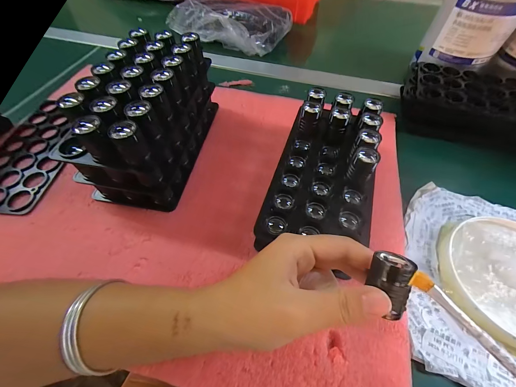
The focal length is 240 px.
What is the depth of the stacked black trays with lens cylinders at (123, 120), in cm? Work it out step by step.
Edges: (135, 29), (135, 207)
Physical span ≈ 20.5 cm
Apparent span = 207 - 29 = 178 px
Distance from the camera = focal length × physical span / apparent span = 240 × 20.5 / 178 = 27.6 cm
